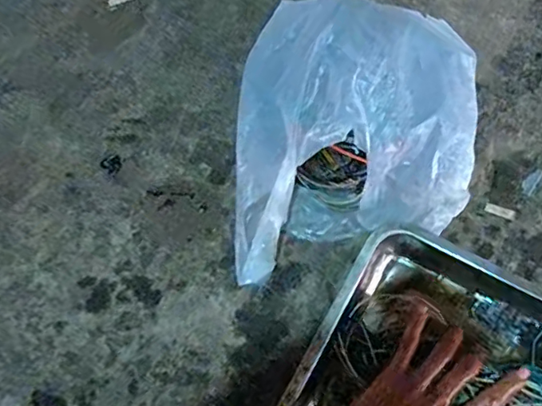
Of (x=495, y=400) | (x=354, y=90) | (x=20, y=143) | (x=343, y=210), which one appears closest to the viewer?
(x=495, y=400)

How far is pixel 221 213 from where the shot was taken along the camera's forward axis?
0.640 m

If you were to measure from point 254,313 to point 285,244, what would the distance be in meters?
0.081

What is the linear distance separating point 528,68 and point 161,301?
50.7 cm

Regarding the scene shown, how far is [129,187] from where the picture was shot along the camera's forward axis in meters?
0.676

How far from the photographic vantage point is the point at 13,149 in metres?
0.721

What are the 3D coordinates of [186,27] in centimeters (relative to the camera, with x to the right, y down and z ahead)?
(-11.0, -24.0, 74.0)

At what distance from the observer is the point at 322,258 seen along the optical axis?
23.41 inches

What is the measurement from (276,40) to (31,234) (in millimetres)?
364

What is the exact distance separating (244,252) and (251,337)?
9.0 centimetres

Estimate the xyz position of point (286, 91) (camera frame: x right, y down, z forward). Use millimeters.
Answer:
(19, -120, 566)

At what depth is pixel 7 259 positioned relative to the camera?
675 mm

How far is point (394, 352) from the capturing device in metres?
0.494

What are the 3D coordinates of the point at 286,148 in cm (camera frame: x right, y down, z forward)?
(1.9, -5.7, 55.7)

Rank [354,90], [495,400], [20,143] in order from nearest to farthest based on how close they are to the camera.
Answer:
[495,400], [354,90], [20,143]

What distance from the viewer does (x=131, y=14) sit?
0.759m

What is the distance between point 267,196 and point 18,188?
31.7cm

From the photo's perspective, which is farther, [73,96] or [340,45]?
[73,96]

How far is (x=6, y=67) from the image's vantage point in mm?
759

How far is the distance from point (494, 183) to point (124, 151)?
0.448 metres

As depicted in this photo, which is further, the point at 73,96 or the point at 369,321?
the point at 73,96

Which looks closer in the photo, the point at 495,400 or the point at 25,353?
the point at 495,400

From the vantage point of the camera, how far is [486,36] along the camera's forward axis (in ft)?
2.028
